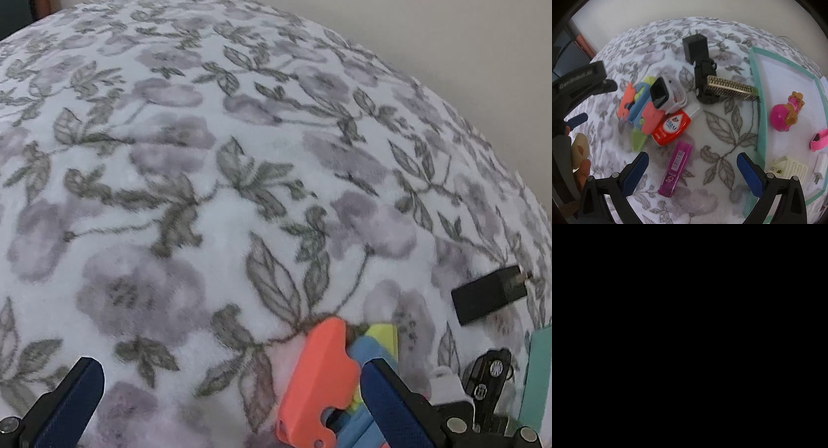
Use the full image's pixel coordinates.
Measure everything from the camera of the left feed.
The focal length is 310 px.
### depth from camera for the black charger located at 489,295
about 175 millimetres

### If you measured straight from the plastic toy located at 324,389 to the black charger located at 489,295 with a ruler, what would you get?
about 142 millimetres

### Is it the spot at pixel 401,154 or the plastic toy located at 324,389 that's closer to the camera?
the plastic toy located at 324,389

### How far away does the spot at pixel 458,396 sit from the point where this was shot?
about 122 millimetres

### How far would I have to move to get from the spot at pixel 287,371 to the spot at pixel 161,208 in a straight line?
about 124 millimetres

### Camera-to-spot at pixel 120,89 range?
about 242 millimetres

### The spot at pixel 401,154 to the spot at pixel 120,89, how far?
about 272 millimetres

